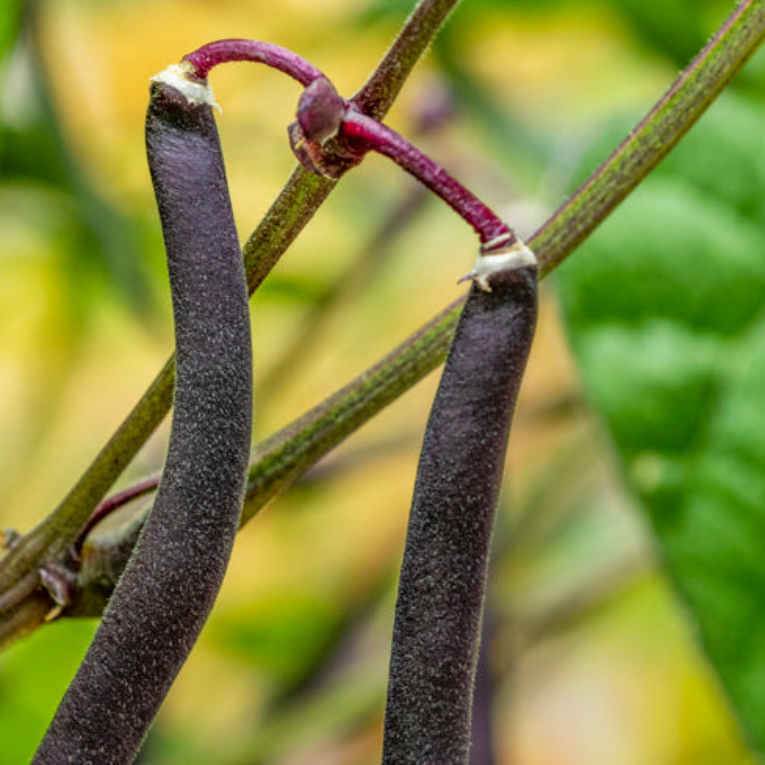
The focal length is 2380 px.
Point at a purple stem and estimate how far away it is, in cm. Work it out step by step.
Location: (426, 174)
Edge pixels: (344, 113), (512, 241)
Apparent size = √((512 - 344)² + (241 - 113)²) = 211 px
Real size ≈ 2.3 cm
Distance = focal length × real size / apparent size = 2380 × 2.3 / 211 = 25.9 cm
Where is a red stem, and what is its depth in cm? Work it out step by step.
Location: (252, 55)
Edge pixels: (185, 55), (324, 77)
Apparent size = √((324 - 185)² + (77 - 55)²) = 141 px
Real size ≈ 1.6 cm
Distance = focal length × real size / apparent size = 2380 × 1.6 / 141 = 27.0 cm
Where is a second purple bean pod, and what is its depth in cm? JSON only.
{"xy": [108, 662], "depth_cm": 25.0}
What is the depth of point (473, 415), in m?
0.250
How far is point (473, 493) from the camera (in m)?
0.251
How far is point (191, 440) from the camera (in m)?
0.250
